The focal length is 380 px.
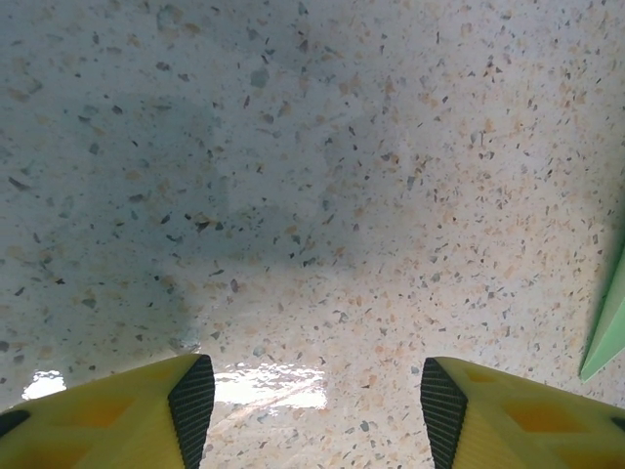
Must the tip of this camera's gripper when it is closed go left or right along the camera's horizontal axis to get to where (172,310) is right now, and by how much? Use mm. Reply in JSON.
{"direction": "left", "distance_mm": 38}

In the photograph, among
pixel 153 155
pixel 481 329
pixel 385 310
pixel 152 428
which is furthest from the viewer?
pixel 481 329

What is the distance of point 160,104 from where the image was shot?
0.287ft

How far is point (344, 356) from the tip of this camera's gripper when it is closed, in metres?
0.032

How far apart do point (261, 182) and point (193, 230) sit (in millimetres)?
21

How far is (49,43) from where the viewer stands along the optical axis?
0.077 meters

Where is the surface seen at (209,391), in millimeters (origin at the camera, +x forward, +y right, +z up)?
(93, -25, -39)

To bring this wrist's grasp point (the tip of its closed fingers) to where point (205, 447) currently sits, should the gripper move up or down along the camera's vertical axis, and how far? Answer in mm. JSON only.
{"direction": "down", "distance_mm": 29}

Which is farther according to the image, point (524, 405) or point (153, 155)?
point (153, 155)

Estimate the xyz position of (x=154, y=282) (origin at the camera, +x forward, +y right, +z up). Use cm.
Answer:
(9.6, -4.0, -1.2)

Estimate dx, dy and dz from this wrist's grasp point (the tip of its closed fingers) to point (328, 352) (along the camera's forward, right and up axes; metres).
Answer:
(0.028, 0.004, -0.003)

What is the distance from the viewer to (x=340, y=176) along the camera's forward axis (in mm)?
109

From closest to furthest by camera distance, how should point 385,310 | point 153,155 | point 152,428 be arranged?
point 152,428, point 153,155, point 385,310

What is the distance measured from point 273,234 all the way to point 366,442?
87 millimetres

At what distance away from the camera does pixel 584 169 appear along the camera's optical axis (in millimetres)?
147

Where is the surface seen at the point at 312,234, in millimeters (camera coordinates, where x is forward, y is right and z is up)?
(110, 0, 0)

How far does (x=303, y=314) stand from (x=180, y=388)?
0.046 m

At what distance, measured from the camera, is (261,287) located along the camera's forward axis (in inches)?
4.22

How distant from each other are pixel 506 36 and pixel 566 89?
0.035m

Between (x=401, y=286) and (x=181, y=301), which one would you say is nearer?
(x=181, y=301)

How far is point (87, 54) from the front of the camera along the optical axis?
0.080 metres

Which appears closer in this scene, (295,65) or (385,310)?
(295,65)

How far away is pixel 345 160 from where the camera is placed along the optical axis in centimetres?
10.8

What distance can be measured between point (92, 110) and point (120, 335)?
5.4 cm

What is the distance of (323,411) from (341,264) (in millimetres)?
51

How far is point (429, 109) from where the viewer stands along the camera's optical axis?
115mm

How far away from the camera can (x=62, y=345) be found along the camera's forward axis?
9.1 cm
